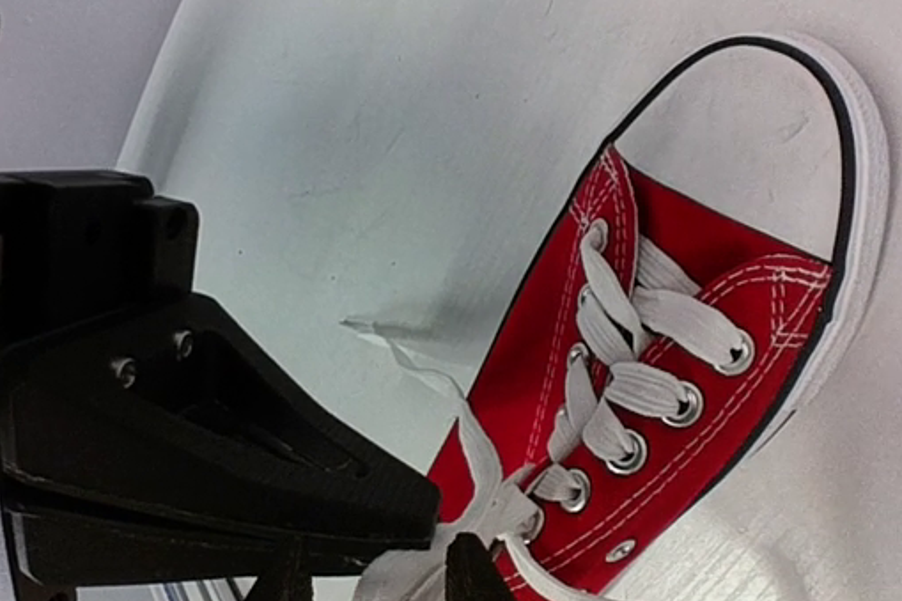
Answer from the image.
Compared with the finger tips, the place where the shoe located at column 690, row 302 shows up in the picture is higher.
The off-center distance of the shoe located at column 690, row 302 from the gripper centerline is 64 mm right.
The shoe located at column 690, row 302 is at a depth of 119 mm.
